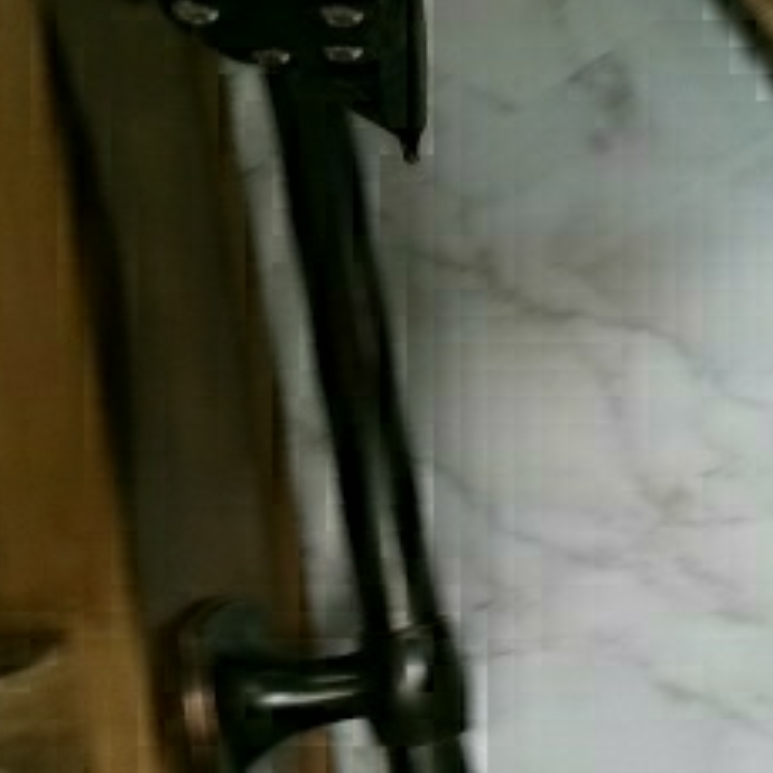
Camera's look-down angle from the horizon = 78 deg
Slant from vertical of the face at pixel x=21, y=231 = 89 deg
